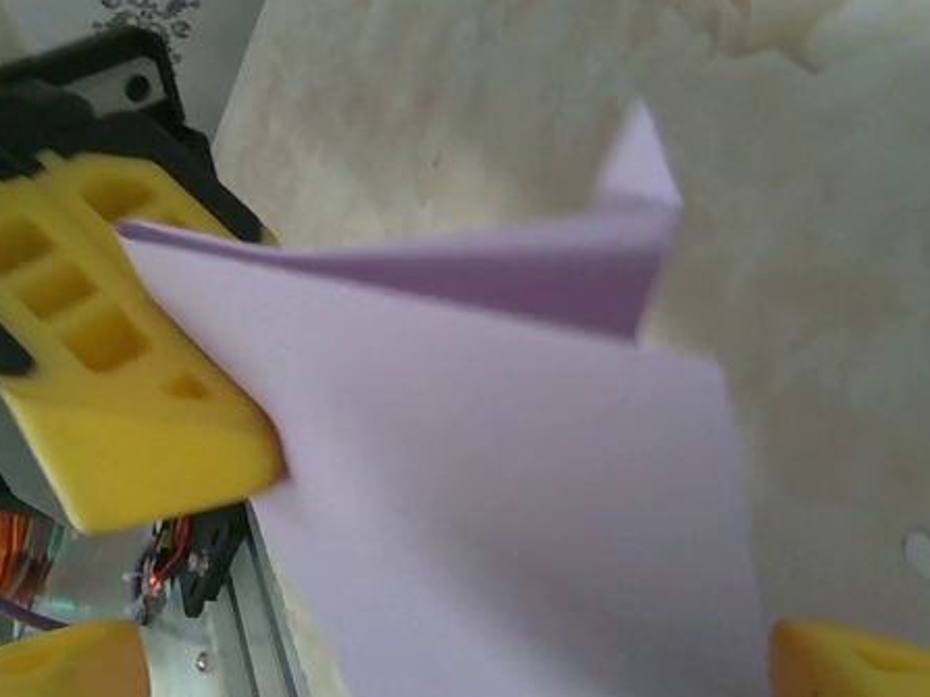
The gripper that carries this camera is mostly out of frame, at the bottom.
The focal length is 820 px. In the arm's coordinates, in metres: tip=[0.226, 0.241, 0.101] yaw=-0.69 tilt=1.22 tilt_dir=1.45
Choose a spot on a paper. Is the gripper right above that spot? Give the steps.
Paper: at (504, 523)
Where the gripper would land: (562, 670)
Error right in the picture ≈ 0.009 m (measured parallel to the ground, though from here the point appears left of the landing spot)
Error up in the picture ≈ 0.014 m
Picture right, in the arm's axes = (cos(yaw), sin(yaw)) = (cos(-0.69), sin(-0.69)) = (0.771, -0.637)
Picture up, in the arm's axes = (-sin(yaw), cos(yaw)) = (0.637, 0.771)
Move = error right × picture right + error up × picture up = 0.009 × (0.771, -0.637) + 0.014 × (0.637, 0.771) = (0.016, 0.005) m
Goal = tip + move = (0.226, 0.241) + (0.016, 0.005) = (0.242, 0.246) m
Distance to move = √(0.016² + 0.005²) = 0.017 m
Lined up (within 0.02 m)? 0.017 < 0.02, so yes
